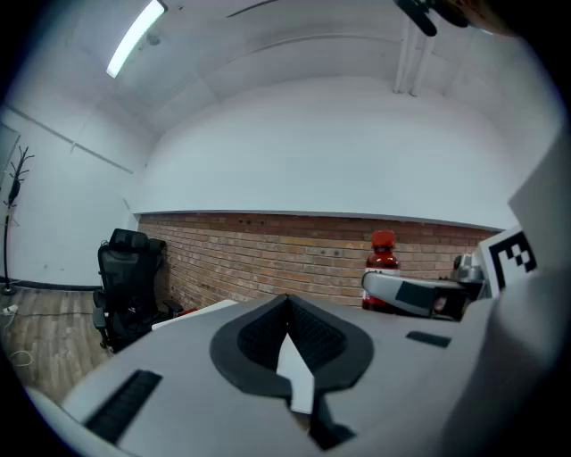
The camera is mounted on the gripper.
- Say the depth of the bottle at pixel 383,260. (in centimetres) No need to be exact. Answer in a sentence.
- The bottle at pixel 383,260 sits 14 centimetres from the camera.
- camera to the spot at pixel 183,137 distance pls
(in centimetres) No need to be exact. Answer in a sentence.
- Measured from the camera, the spot at pixel 183,137 is 143 centimetres away.
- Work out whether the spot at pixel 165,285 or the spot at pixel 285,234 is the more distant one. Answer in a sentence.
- In terms of distance to the camera, between the spot at pixel 165,285 and the spot at pixel 285,234 the larger belongs to the spot at pixel 165,285.
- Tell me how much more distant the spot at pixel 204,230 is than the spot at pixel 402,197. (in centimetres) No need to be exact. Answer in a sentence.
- Behind the spot at pixel 402,197, at a greater camera distance, sits the spot at pixel 204,230, by 51 centimetres.
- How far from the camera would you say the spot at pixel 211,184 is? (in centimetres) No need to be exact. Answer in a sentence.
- From the viewpoint of this photo, the spot at pixel 211,184 is 103 centimetres away.
